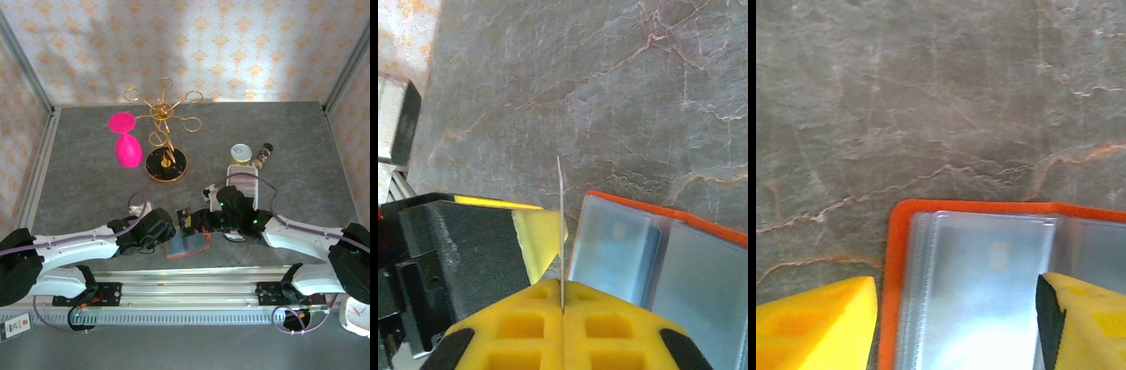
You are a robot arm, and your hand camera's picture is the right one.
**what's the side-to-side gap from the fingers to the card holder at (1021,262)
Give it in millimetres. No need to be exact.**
right 27 millimeters

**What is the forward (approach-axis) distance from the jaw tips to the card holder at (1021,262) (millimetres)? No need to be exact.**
34 millimeters

